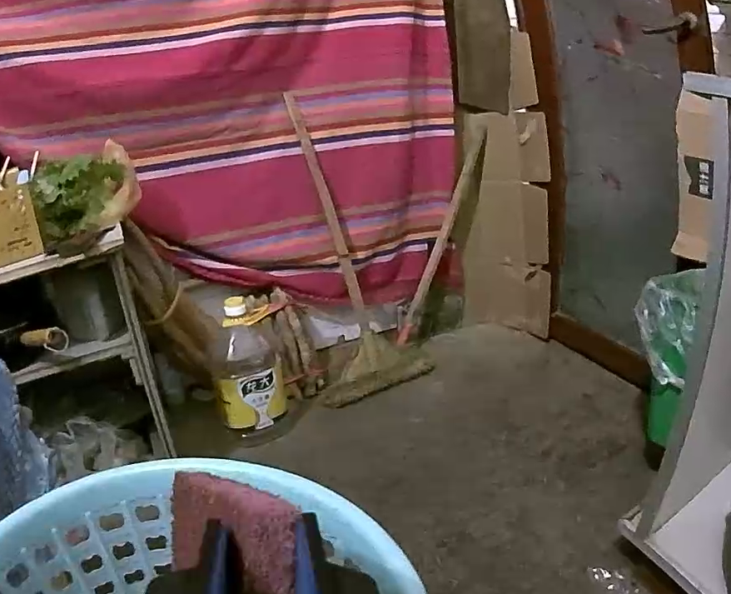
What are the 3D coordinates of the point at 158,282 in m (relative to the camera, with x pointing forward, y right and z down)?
(1.065, -0.449, -0.043)

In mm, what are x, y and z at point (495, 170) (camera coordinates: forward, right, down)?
(1541, 414, -401)

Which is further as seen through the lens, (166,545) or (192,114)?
(192,114)

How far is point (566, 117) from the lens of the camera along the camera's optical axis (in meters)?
1.321

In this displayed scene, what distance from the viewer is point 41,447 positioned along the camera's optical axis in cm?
44.5

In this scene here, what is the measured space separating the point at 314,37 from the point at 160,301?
0.812 metres

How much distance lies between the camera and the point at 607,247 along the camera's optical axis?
132.3 cm

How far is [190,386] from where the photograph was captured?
1.197 meters

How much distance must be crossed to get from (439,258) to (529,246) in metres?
0.300

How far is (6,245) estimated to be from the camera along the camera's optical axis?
707 millimetres

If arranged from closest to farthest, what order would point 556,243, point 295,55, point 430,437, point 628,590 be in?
point 628,590 → point 430,437 → point 295,55 → point 556,243

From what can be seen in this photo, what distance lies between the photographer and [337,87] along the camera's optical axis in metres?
1.321

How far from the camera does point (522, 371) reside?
1401mm

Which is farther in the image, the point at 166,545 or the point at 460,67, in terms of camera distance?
the point at 460,67

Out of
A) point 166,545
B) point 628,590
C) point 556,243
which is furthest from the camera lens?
point 556,243

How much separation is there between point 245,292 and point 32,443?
90.6 cm

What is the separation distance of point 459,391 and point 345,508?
3.634 feet

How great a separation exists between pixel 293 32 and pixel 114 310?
0.867 meters

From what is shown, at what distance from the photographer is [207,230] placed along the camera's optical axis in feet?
4.088

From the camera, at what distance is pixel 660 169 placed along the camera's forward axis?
1.110 m

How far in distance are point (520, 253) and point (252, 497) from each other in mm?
1558

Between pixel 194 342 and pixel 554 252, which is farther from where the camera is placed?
pixel 554 252

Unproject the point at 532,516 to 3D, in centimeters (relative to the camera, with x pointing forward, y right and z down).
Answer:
(87.4, 33.3, 39.3)
